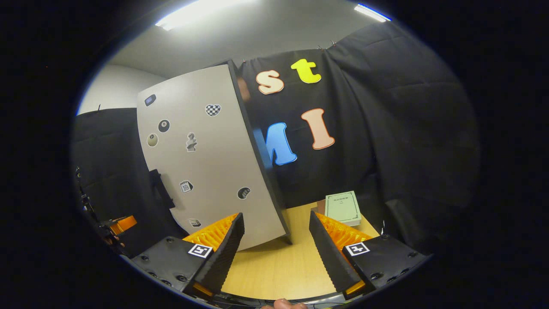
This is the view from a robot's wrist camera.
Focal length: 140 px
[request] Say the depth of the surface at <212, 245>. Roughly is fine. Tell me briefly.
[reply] Along the camera's viewing axis, the surface at <212, 245> is 3 inches out.
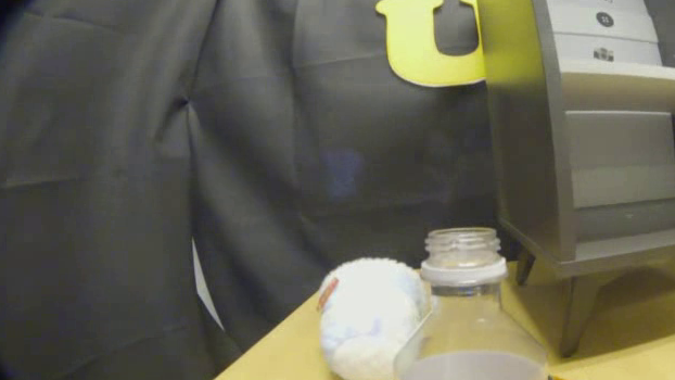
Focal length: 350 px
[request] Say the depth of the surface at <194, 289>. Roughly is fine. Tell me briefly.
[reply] Along the camera's viewing axis, the surface at <194, 289> is 36 inches out.
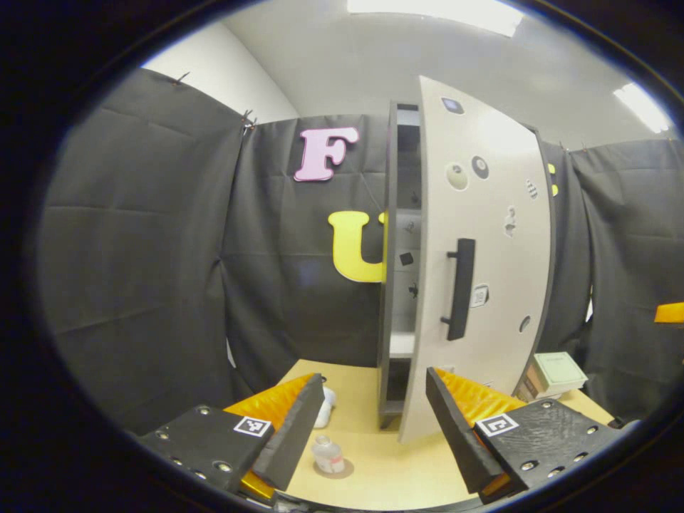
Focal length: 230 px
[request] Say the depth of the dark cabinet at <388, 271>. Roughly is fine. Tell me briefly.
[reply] Along the camera's viewing axis, the dark cabinet at <388, 271> is 20 inches out.
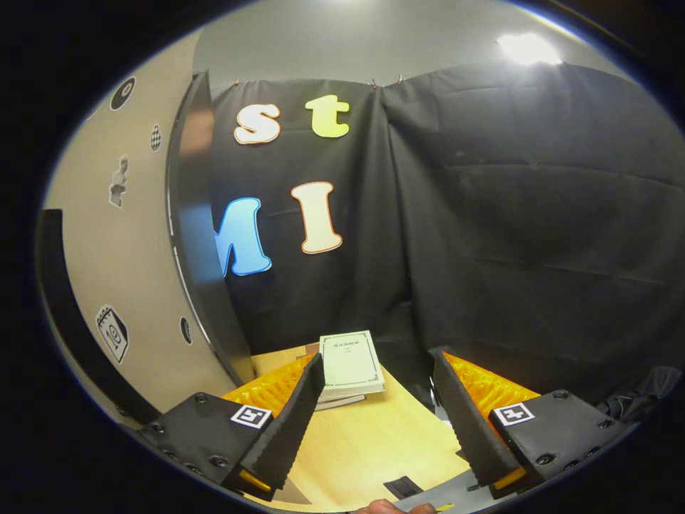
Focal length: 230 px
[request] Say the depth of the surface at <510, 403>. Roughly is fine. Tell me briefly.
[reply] Along the camera's viewing axis, the surface at <510, 403> is 2 inches out.
